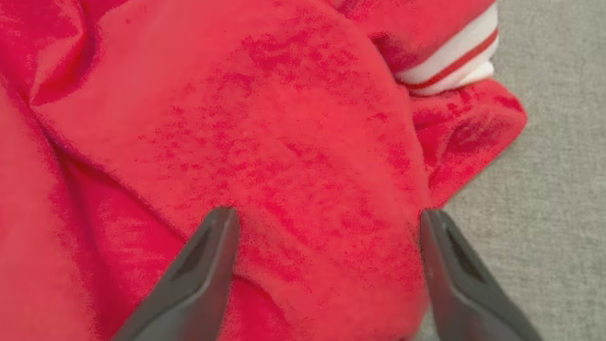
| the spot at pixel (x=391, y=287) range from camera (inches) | 4.0 |
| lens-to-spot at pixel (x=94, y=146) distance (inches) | 4.4 |
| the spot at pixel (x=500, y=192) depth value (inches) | 5.6 |
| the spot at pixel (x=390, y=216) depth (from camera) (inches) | 4.3 |
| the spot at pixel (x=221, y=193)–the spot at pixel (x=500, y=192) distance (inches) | 3.5 |
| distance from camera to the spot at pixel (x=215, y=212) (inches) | 3.9 |
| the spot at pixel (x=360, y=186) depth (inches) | 4.4 |
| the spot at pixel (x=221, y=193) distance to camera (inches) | 4.4 |
